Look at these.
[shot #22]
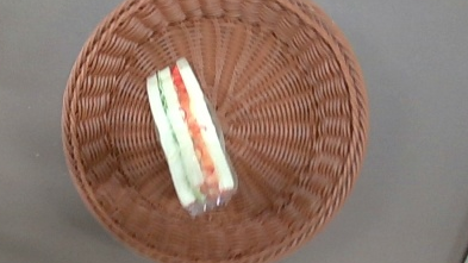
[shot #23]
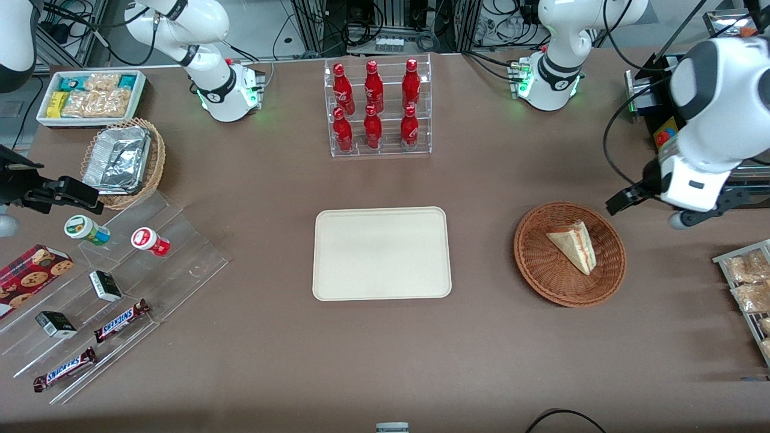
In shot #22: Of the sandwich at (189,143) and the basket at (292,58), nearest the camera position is the sandwich.
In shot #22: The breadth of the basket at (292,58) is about 0.288 m.
